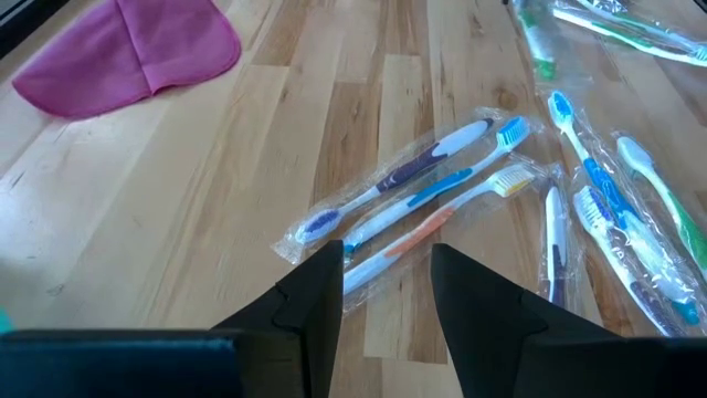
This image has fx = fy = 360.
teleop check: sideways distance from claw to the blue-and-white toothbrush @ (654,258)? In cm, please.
right by 16.7 cm
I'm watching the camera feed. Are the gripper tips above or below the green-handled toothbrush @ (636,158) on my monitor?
below
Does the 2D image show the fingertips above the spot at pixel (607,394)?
yes
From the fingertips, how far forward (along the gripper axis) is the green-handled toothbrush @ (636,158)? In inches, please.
about 6.0 in
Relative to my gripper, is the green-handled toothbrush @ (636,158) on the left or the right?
right
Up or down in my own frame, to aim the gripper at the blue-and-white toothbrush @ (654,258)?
down
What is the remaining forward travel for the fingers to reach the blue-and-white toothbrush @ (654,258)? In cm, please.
about 9.1 cm
